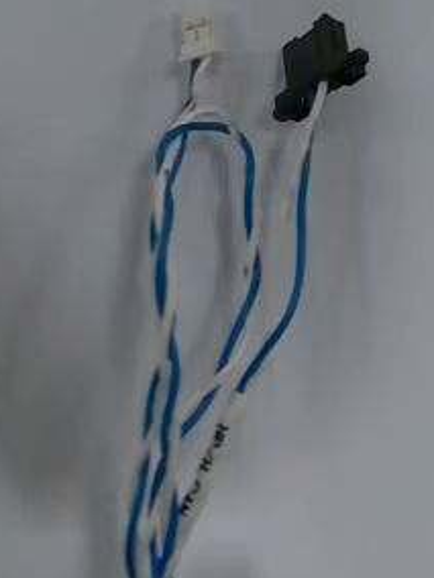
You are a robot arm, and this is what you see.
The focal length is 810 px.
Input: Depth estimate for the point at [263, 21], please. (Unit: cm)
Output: It's roughly 10.6 cm from the lens.
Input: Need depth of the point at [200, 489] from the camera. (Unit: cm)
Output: I'd say 12.4 cm.
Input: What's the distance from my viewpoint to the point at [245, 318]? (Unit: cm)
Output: Roughly 11.8 cm.
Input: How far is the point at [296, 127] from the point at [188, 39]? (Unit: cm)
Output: Around 1.9 cm.
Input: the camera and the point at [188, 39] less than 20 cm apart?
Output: yes
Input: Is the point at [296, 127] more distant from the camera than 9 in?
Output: no
